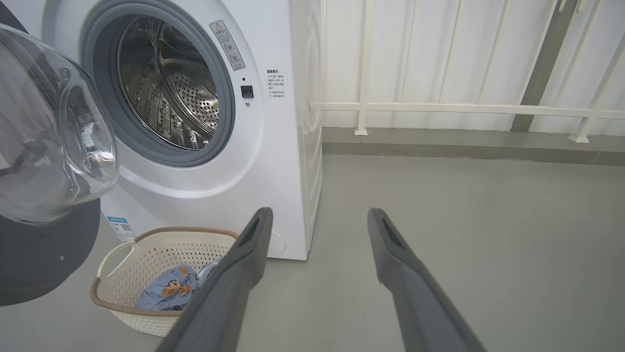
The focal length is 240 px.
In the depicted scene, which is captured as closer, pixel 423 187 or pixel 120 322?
pixel 120 322

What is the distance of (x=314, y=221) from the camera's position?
2.454 ft

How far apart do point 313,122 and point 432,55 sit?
2.633 ft

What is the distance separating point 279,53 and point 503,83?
3.902 feet

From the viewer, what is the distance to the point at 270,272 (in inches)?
24.41

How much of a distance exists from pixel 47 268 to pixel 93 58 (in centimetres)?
37.8

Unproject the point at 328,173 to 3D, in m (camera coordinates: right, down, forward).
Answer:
(0.079, -0.005, 1.077)

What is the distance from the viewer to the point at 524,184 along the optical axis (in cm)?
92.7

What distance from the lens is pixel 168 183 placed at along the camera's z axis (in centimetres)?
57.5

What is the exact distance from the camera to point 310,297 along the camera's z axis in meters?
0.557

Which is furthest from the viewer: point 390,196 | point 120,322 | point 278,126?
point 390,196

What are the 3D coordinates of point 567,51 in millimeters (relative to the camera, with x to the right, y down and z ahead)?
(1089, -522, 957)

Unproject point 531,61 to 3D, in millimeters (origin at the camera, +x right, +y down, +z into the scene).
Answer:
(970, -496, 1018)

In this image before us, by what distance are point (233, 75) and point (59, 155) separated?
271 millimetres

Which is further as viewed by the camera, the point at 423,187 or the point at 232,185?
the point at 423,187

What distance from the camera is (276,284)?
1.932ft

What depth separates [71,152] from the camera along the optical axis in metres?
0.307

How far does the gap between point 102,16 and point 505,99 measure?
1.468 meters

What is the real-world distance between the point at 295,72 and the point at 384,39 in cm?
88.3

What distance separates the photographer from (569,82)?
3.155ft

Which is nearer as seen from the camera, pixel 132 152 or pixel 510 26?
pixel 132 152

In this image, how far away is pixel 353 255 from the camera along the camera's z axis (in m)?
0.659

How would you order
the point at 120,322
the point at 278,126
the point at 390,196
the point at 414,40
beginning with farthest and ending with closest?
the point at 414,40, the point at 390,196, the point at 120,322, the point at 278,126
